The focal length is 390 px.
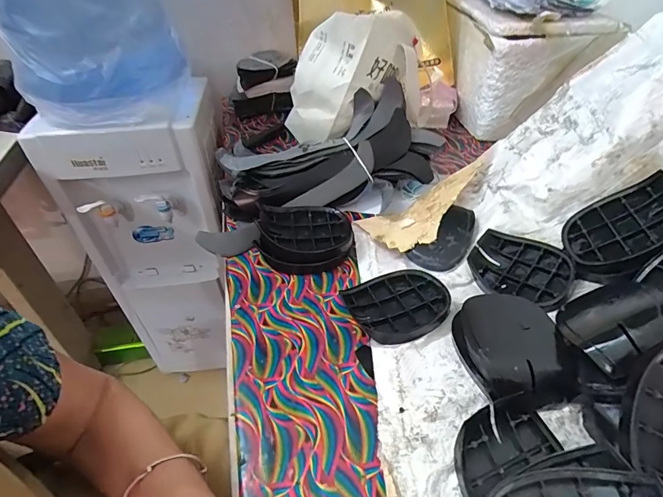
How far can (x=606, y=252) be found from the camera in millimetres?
439

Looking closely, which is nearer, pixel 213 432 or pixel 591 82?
pixel 213 432

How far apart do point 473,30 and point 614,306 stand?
63.0 centimetres

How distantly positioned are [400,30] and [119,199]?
1.987 feet

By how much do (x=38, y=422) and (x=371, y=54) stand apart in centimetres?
62.9

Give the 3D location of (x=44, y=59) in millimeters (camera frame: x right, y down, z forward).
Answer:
(-413, -272, 560)

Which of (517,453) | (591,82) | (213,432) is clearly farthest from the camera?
(591,82)

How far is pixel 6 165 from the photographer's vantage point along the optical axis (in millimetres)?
791

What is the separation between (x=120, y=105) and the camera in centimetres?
62.9

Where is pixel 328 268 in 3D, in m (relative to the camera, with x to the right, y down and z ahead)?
(-0.003, 0.027, 0.524)

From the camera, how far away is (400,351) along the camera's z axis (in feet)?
1.382

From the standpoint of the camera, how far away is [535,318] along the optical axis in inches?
16.11

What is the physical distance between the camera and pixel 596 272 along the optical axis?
43.4 centimetres

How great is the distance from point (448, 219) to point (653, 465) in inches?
13.23

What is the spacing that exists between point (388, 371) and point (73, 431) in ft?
0.937

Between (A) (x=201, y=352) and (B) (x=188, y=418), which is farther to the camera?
(A) (x=201, y=352)

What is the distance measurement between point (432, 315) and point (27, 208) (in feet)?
3.746

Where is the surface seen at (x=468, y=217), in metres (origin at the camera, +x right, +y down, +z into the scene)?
(0.189, -0.043, 0.538)

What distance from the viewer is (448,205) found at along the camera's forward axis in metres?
0.556

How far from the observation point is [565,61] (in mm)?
711

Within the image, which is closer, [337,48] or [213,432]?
[213,432]

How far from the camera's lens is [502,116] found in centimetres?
76.6

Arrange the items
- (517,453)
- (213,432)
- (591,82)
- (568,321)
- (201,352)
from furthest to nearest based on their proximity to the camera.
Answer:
(201,352)
(591,82)
(213,432)
(568,321)
(517,453)
